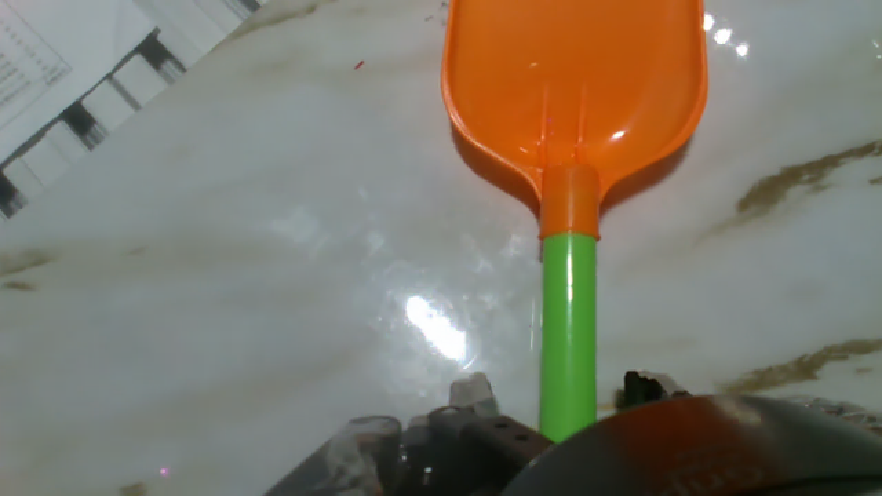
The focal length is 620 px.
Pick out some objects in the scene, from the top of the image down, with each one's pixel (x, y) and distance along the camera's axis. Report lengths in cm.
1. white printed paper: [29, 66], 28.7 cm
2. orange toy shovel: [568, 99], 26.0 cm

